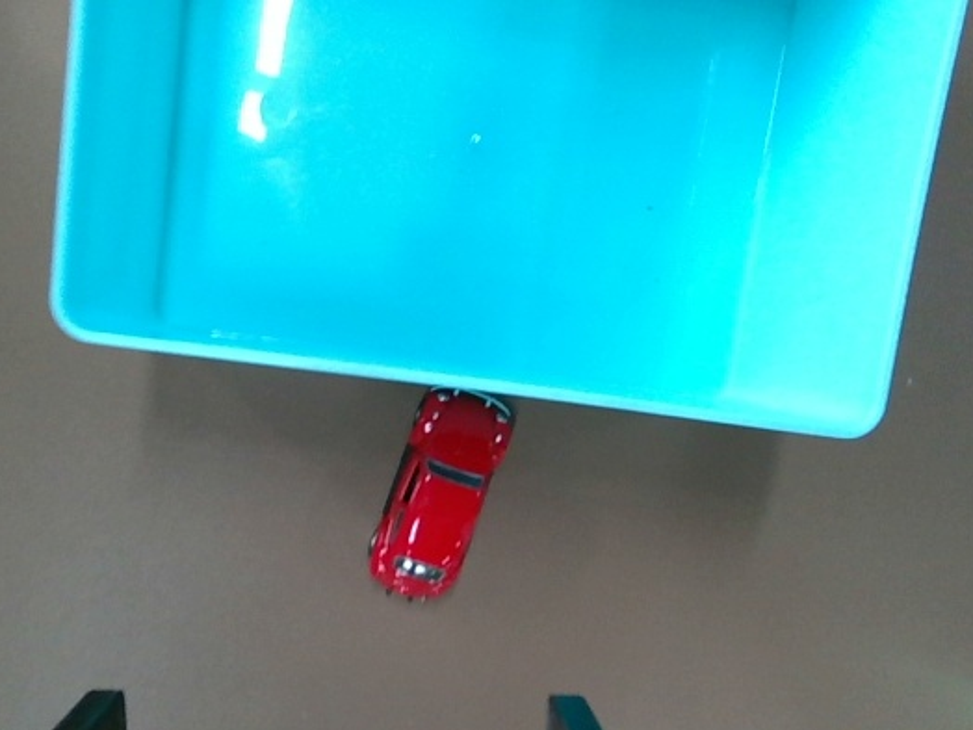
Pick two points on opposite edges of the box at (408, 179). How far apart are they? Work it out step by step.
True size ≈ 31.8 cm
Endpoints: (61, 152), (918, 219)
Size in pixels = √((918 - 61)² + (219 - 152)²) = 860 px
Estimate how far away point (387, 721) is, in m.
0.389
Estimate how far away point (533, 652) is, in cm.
38.5
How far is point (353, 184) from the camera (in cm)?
34.3
